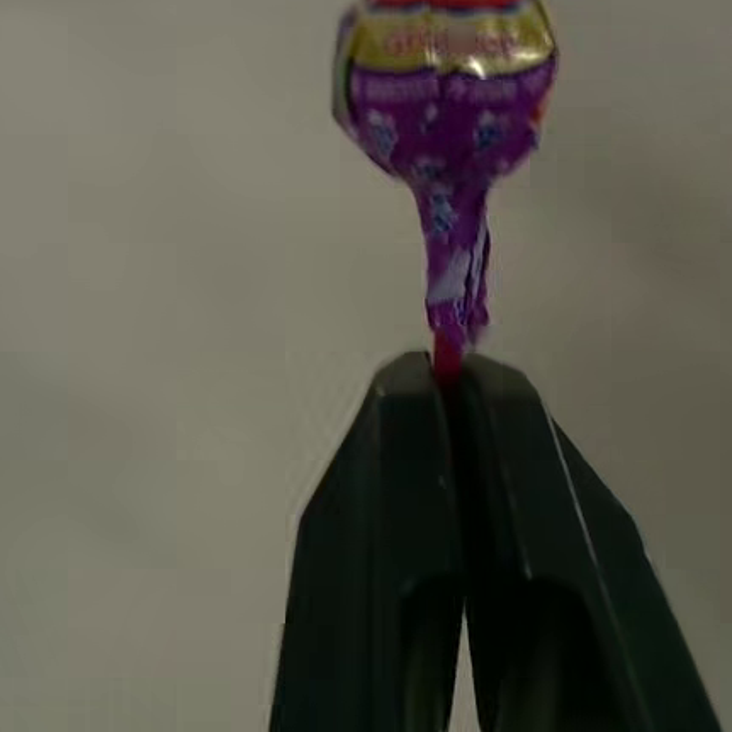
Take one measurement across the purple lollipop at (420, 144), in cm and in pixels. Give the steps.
Physical size ≈ 2.5 cm
Edge pixels: (337, 122), (514, 169)
Size in pixels = √((514 − 337)² + (169 − 122)²) = 183 px
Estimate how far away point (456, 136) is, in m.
0.09
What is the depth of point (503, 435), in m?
0.07
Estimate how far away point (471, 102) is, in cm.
8.4
